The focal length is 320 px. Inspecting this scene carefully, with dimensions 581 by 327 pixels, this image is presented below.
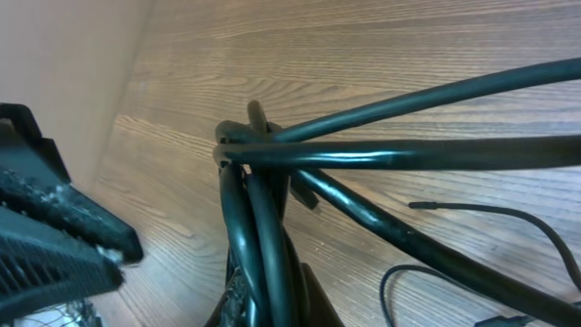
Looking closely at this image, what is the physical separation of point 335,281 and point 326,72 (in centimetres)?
27.7

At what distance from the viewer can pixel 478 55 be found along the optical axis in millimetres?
333

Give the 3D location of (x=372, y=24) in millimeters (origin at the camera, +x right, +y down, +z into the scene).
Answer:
(109, -183, 418)

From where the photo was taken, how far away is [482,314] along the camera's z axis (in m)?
0.285

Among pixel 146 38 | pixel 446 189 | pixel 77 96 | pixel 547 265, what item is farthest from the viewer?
pixel 146 38

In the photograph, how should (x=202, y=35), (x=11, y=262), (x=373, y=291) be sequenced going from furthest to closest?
(x=202, y=35) > (x=373, y=291) > (x=11, y=262)

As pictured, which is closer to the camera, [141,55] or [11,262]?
[11,262]

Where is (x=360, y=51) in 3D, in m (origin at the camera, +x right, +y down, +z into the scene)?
(0.093, -0.149, 0.422)

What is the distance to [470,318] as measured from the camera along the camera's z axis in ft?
0.947

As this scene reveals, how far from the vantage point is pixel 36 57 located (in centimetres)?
69.9

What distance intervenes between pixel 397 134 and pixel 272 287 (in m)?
0.333

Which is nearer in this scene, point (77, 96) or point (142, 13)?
point (77, 96)

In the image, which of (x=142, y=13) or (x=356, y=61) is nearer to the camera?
(x=356, y=61)

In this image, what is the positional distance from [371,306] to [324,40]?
358mm

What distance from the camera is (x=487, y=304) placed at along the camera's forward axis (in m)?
0.283

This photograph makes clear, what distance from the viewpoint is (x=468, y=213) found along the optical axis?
30.8 cm

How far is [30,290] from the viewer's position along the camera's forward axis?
0.102 metres

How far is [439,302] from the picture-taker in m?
0.306

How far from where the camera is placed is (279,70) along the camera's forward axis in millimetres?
504

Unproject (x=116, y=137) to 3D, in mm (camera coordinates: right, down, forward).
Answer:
(-451, -68, 811)

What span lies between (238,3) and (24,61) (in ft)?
1.633

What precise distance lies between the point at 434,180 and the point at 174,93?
1.842ft

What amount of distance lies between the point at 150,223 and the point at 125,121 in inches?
12.42
